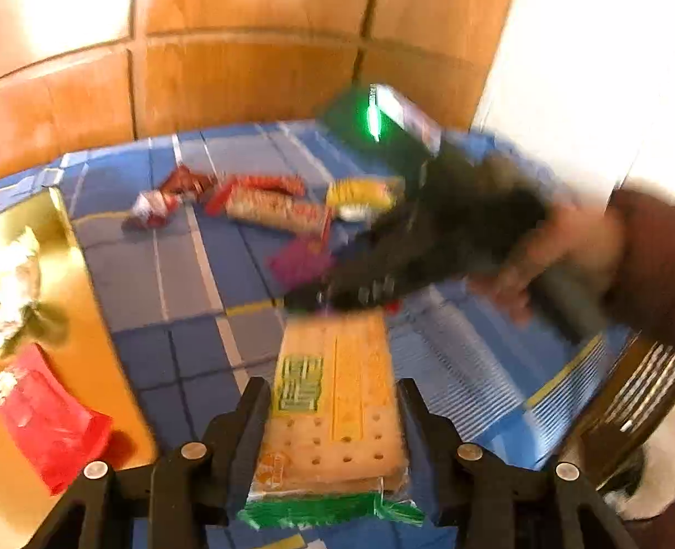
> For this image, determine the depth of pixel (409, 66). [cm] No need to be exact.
60 cm
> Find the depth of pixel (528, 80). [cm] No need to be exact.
63 cm
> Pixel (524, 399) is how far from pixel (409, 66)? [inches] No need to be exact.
26 in
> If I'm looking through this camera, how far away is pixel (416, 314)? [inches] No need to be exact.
11 in
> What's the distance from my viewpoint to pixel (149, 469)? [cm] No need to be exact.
7 cm
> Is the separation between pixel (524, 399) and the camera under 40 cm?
Yes
